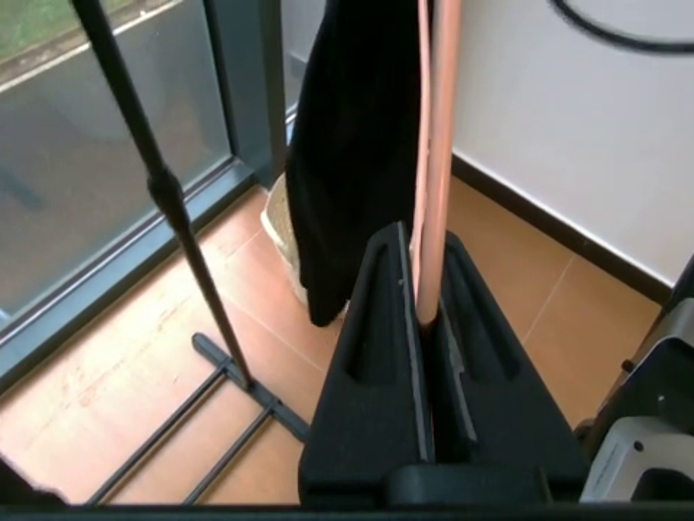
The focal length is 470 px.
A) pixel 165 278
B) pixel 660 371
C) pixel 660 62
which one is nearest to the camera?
pixel 660 371

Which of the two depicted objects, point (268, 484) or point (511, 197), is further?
point (511, 197)

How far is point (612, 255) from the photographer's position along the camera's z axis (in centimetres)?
133.7

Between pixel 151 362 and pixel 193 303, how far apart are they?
6.97 inches

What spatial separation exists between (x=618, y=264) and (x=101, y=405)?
142.1cm

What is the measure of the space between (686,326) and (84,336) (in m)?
1.23

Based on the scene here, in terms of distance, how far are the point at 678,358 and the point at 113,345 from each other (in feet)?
3.83

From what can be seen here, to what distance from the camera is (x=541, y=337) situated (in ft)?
4.15

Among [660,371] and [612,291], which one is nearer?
[660,371]

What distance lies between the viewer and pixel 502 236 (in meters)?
1.43

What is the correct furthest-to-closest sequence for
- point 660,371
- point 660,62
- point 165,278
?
point 165,278
point 660,62
point 660,371

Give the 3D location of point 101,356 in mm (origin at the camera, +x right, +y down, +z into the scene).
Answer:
(-584, 230, 1160)

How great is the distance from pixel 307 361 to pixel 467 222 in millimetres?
660

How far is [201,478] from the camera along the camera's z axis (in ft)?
3.43

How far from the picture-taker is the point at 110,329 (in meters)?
1.20

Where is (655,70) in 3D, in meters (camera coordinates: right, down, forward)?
(0.650, -0.402, 0.939)

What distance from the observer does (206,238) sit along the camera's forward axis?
1.37 metres

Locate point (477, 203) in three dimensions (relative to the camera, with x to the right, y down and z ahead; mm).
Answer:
(423, -186, 1494)

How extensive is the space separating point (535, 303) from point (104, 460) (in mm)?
1143

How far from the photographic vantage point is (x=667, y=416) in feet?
1.25

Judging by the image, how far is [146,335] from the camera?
1.20 m

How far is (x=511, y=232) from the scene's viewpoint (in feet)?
4.72
